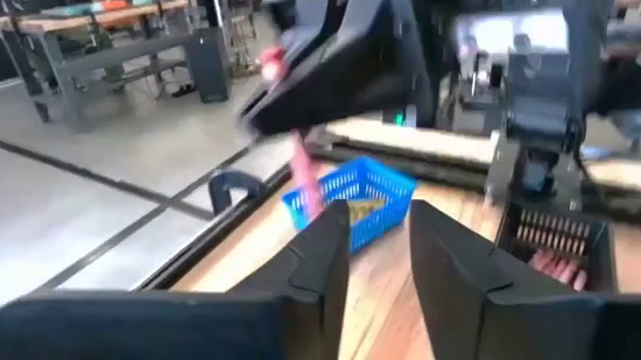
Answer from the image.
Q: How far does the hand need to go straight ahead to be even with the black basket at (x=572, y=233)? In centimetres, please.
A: roughly 29.0 cm
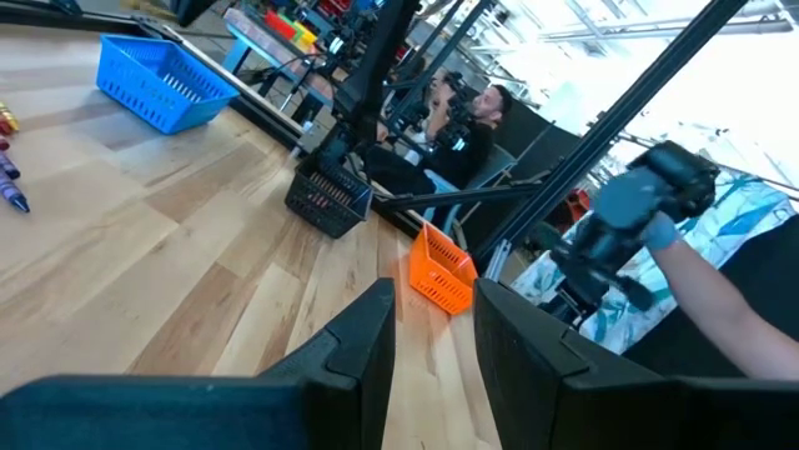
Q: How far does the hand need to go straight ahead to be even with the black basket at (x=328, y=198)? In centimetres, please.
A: roughly 41.2 cm
